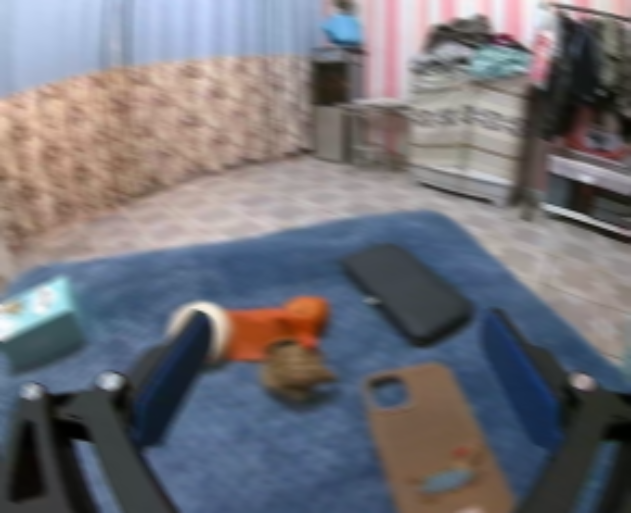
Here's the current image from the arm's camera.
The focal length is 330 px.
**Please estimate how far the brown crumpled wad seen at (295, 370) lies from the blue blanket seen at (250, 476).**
Straight line: 9 cm.

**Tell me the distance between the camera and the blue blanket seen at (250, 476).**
Its depth is about 18 cm.

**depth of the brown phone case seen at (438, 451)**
Roughly 19 cm.

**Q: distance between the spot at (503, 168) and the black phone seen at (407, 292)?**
They're about 183 cm apart.

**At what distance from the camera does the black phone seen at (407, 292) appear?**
Around 33 cm.

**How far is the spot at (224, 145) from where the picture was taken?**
It's roughly 254 cm from the lens.

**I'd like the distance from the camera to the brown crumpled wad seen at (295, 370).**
The camera is 23 cm from the brown crumpled wad seen at (295, 370).

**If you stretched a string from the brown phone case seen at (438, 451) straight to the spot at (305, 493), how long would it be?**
That's roughly 9 cm.

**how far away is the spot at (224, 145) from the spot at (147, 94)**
Just about 81 cm.

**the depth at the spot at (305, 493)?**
Its depth is about 17 cm.

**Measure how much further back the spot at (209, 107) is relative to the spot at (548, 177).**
69 cm behind.

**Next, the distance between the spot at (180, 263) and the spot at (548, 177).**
That's roughly 207 cm.

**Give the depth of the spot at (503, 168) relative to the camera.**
Around 171 cm.

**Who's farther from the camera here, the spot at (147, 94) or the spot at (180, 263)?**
The spot at (147, 94) is further away.

